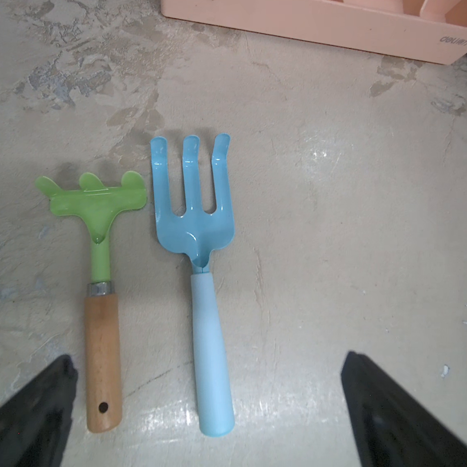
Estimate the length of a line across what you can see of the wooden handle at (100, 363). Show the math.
Real size: about 2.1 cm
Edges: (86, 364), (119, 363)
Size in pixels = sqrt((119 - 86)^2 + (364 - 363)^2) = 33 px
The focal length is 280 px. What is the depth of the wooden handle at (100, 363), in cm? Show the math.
Distance from the camera = focal length * real size / size in pixels = 280 * 2.1 / 33 = 17.8 cm
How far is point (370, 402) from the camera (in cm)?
8.3
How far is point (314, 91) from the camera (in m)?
0.28
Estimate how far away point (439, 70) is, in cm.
30.8
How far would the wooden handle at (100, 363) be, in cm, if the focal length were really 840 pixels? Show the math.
Distance from the camera = focal length * real size / size in pixels = 840 * 2.1 / 33 = 53.5 cm
